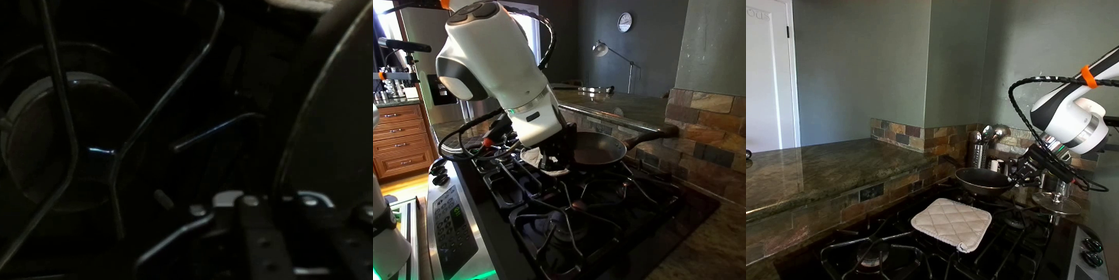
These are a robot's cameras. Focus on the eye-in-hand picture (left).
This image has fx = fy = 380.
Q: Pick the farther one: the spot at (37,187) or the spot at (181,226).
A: The spot at (37,187) is more distant.
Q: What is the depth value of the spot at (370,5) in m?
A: It's 0.120 metres away.
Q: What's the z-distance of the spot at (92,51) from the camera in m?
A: 0.241 metres.
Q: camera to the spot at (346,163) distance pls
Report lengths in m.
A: The spot at (346,163) sits about 0.201 metres away.
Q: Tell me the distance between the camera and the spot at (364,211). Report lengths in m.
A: 0.117 metres from the camera.
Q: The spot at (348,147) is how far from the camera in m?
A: Depth: 0.196 metres.
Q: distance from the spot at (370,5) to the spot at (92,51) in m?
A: It comes to 0.169 metres.
